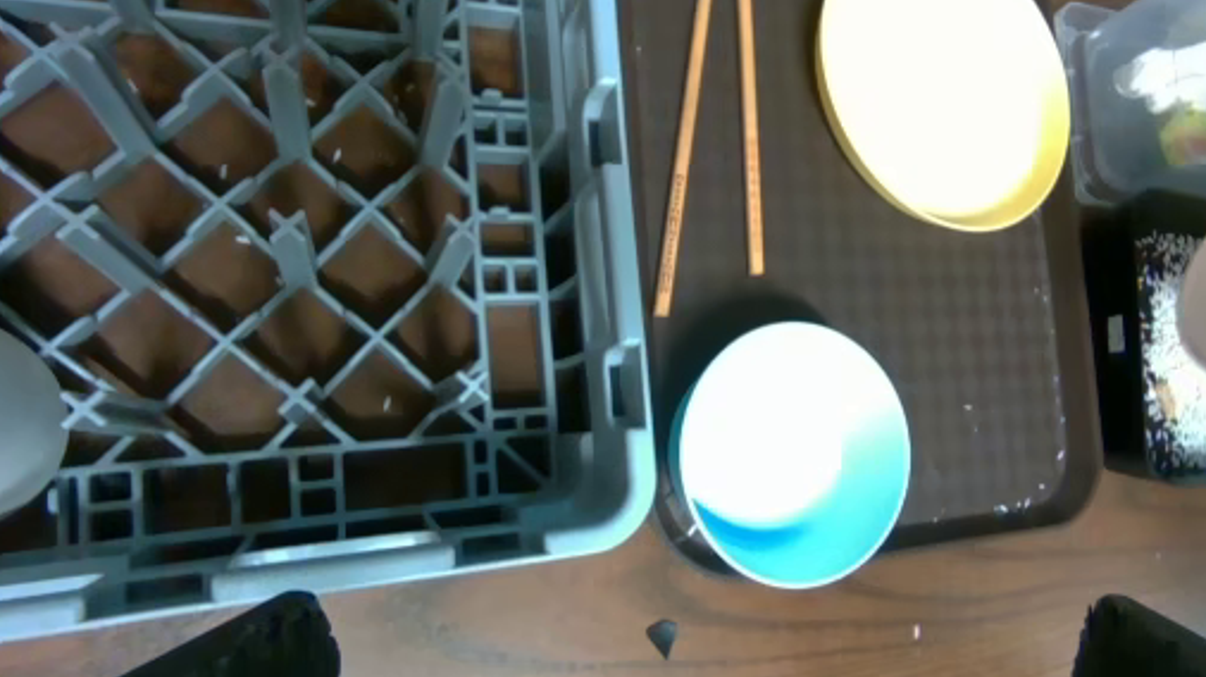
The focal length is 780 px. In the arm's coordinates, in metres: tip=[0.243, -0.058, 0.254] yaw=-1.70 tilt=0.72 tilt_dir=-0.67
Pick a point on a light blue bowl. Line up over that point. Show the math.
Light blue bowl: at (792, 439)
Where the gripper would land: (468, 537)
Error right in the picture ≈ 0.170 m
Error up in the picture ≈ 0.041 m
Picture right, in the arm's axes = (cos(yaw), sin(yaw)) = (cos(-1.70), sin(-1.70)) = (-0.129, -0.992)
Picture up, in the arm's axes = (-sin(yaw), cos(yaw)) = (0.992, -0.129)
Move = error right × picture right + error up × picture up = 0.170 × (-0.129, -0.992) + 0.041 × (0.992, -0.129) = (0.019, -0.174) m
Target = tip + move = (0.243, -0.058) + (0.019, -0.174) = (0.262, -0.232) m
Distance to move = √(0.019² + (-0.174)²) = 0.175 m
Lined up before the move (within 0.02 m)? 0.175 ≥ 0.02, so no
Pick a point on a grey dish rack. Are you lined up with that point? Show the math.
Grey dish rack: at (437, 451)
Where the gripper would land: (468, 537)
Error right in the picture ≈ -0.004 m
Error up in the picture ≈ 0.031 m
Picture right, in the arm's axes = (cos(yaw), sin(yaw)) = (cos(-1.70), sin(-1.70)) = (-0.129, -0.992)
Picture up, in the arm's axes = (-sin(yaw), cos(yaw)) = (0.992, -0.129)
Move = error right × picture right + error up × picture up = -0.004 × (-0.129, -0.992) + 0.031 × (0.992, -0.129) = (0.031, 0.000) m
Target = tip + move = (0.243, -0.058) + (0.031, 0.000) = (0.274, -0.058) m
Distance to move = √(0.031² + 0.000²) = 0.031 m
Lined up (within 0.02 m)? 0.031 ≥ 0.02, so no
